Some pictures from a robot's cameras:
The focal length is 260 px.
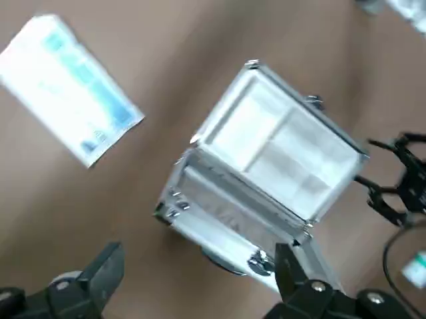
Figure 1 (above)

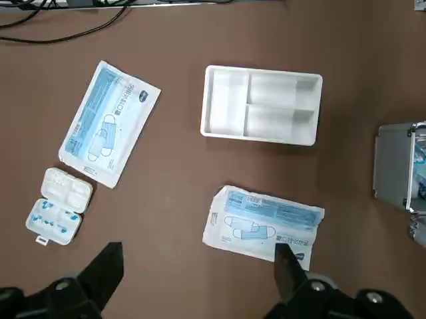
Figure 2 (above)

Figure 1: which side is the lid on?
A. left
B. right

B.

